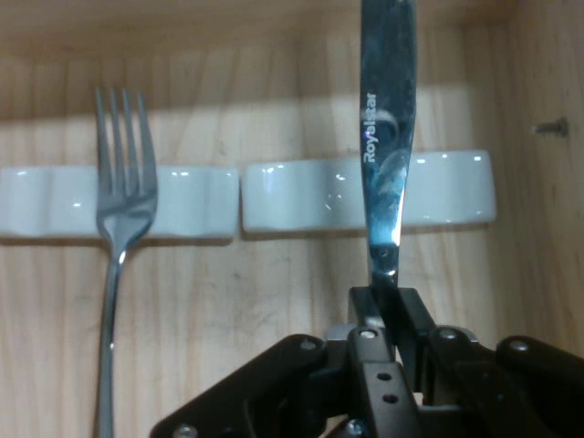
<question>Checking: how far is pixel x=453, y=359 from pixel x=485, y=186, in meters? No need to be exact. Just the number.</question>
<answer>0.13</answer>
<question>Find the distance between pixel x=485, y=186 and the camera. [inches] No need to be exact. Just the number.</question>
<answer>9</answer>
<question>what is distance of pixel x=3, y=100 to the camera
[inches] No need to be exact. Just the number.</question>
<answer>10</answer>
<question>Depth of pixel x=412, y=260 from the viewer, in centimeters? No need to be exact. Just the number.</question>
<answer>24</answer>
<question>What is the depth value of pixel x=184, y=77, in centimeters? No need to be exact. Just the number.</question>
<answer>26</answer>
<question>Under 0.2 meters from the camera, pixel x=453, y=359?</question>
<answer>Yes</answer>
